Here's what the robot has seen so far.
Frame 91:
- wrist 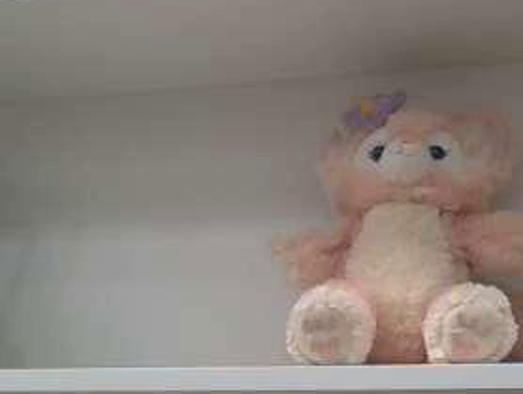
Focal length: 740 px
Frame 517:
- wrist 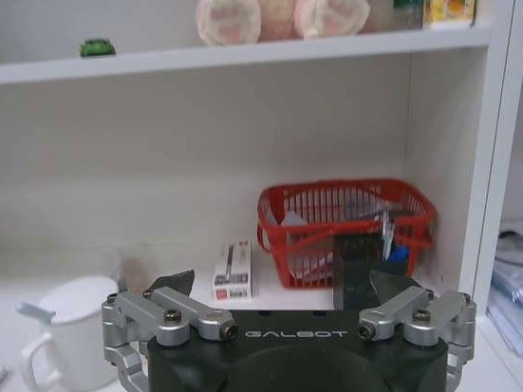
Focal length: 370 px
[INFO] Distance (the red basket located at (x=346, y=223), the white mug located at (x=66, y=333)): 34.7cm
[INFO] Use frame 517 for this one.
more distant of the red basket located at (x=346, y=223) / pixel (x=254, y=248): pixel (x=254, y=248)
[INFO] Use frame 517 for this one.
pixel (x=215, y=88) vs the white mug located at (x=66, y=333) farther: pixel (x=215, y=88)
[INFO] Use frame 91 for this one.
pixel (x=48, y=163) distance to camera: 94.4cm
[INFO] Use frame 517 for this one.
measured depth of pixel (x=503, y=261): 49.4cm
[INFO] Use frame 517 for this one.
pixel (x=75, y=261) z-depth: 69.6cm
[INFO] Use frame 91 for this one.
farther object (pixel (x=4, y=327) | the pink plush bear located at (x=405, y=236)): pixel (x=4, y=327)
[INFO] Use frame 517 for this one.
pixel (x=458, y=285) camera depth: 46.1cm
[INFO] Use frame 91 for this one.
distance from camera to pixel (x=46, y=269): 91.6cm
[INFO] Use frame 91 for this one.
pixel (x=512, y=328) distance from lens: 53.6cm
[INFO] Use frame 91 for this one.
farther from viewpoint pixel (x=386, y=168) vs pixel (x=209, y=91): pixel (x=209, y=91)
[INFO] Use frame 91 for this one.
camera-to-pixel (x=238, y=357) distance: 81.8cm
